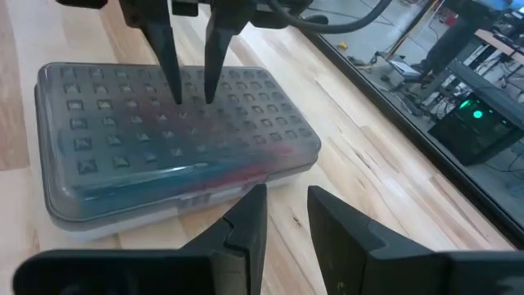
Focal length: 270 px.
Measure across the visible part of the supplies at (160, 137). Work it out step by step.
Actual size ≈ 20.2 cm
Endpoints: (40, 149), (309, 124)
Apparent size = √((309 − 40)² + (149 − 124)²) = 270 px
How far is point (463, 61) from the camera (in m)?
2.673
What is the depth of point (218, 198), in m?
0.207
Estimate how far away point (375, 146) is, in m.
0.397
